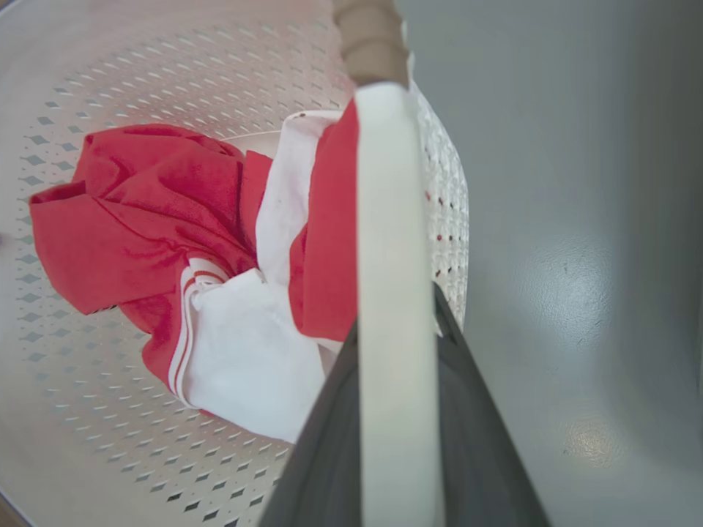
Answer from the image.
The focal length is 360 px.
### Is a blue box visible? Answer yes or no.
no

